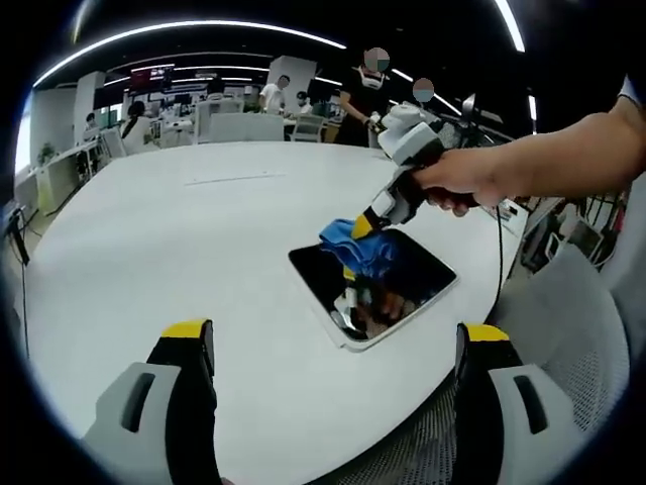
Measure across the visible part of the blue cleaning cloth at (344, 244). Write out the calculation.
True size ≈ 11.2 cm
Edges: (318, 236), (392, 260)
Size in the image = √((392 − 318)² + (260 − 236)²) = 78 px
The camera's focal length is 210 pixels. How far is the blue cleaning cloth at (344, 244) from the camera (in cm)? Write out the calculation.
Distance = focal length × true size / size in the image = 210 × 11.2 / 78 = 30.2 cm
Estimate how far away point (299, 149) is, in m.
1.01
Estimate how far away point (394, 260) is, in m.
0.32
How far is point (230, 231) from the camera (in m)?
0.32
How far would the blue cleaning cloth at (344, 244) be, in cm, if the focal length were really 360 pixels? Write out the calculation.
Distance = focal length × true size / size in the image = 360 × 11.2 / 78 = 51.7 cm
